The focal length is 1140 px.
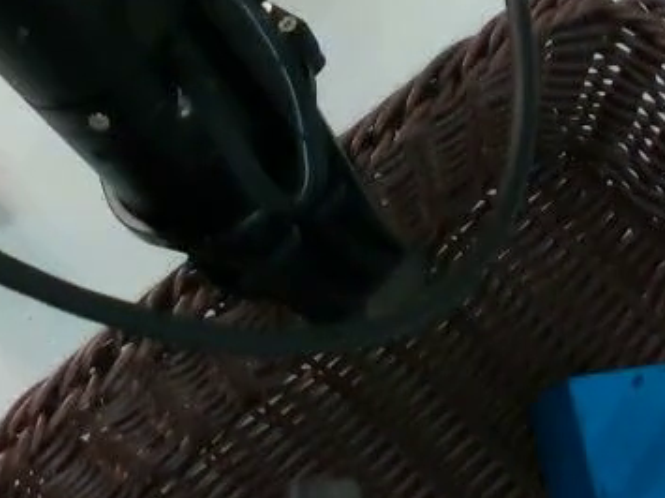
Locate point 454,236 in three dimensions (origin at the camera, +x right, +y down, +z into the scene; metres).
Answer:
(0.045, -0.005, 0.428)

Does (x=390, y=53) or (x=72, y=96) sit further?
(x=390, y=53)

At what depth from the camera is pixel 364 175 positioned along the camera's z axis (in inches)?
14.33

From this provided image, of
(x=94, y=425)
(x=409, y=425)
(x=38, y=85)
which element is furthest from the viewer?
(x=409, y=425)

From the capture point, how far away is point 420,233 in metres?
0.42

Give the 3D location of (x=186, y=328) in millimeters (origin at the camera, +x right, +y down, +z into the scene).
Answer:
(-37, 20, 289)

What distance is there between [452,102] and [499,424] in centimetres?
11.4

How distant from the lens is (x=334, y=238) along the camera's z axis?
0.31 metres

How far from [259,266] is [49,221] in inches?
5.81

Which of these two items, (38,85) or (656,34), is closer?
(38,85)

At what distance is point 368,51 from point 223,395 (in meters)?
0.16

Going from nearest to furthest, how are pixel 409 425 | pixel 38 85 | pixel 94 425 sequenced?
pixel 38 85 < pixel 94 425 < pixel 409 425

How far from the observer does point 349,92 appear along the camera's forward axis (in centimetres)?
45.5

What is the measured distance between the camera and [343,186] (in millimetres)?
298

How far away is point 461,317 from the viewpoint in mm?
416

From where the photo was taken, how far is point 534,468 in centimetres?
39.9

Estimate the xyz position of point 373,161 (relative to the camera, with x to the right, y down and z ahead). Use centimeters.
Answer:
(1.3, -2.8, 36.7)

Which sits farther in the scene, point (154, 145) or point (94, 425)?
point (94, 425)

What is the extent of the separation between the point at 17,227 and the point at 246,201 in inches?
6.50

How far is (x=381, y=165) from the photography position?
369 mm

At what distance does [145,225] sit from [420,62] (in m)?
0.20

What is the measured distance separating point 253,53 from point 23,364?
7.47 inches

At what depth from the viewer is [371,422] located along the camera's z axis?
1.305 feet
